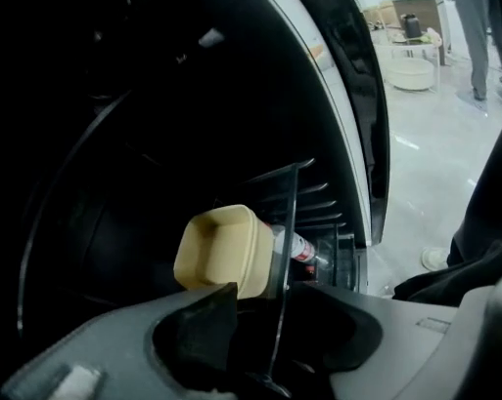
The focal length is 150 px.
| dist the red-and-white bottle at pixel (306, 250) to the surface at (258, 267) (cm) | 25 |
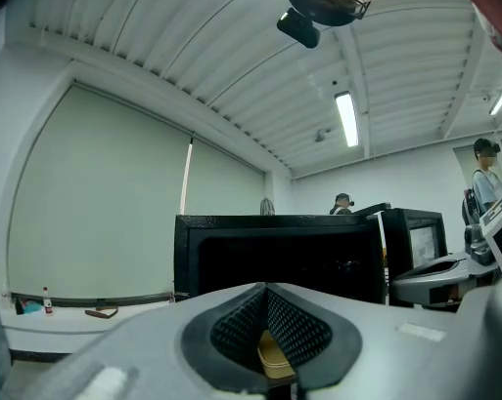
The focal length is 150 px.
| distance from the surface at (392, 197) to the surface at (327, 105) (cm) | 219 |
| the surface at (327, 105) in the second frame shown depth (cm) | 184 |
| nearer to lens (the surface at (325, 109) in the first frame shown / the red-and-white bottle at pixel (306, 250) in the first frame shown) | surface at (325, 109) in the first frame shown |
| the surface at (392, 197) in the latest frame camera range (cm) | 221 |
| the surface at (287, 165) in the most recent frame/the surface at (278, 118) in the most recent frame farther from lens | surface at (287, 165) in the most recent frame |
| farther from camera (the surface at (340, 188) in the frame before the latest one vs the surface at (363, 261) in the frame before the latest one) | surface at (363, 261) in the frame before the latest one |
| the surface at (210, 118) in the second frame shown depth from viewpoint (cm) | 197 |
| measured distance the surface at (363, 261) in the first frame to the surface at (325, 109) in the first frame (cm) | 69 |
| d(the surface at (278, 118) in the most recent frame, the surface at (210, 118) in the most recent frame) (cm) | 103 |
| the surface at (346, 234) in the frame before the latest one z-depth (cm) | 45 |
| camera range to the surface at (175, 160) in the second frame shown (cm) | 176 |
